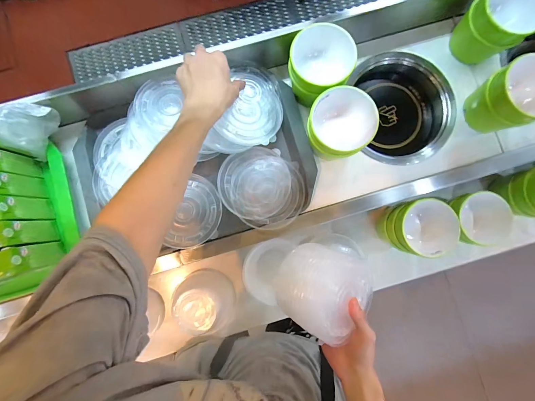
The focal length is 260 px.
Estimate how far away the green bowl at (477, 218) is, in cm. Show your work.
Edge pixels: (456, 215), (513, 215)
Actual span ≈ 12.1 cm
Apparent span = 513 − 456 = 57 px
Distance = focal length × actual span ÷ apparent span = 260 × 12.1 ÷ 57 = 55.2 cm
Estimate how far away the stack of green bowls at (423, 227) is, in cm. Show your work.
Edge pixels: (375, 227), (460, 228)
Actual span ≈ 18.1 cm
Apparent span = √((460 − 375)² + (228 − 227)²) = 85 px
Distance = focal length × actual span ÷ apparent span = 260 × 18.1 ÷ 85 = 55.4 cm
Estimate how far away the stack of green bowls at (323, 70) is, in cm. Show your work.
Edge pixels: (310, 24), (310, 106)
Actual span ≈ 15.0 cm
Apparent span = 106 − 24 = 82 px
Distance = focal length × actual span ÷ apparent span = 260 × 15.0 ÷ 82 = 47.6 cm
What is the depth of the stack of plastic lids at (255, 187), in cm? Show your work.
Edge pixels: (217, 188), (305, 188)
Actual span ≈ 17.0 cm
Apparent span = 305 − 217 = 88 px
Distance = focal length × actual span ÷ apparent span = 260 × 17.0 ÷ 88 = 50.2 cm
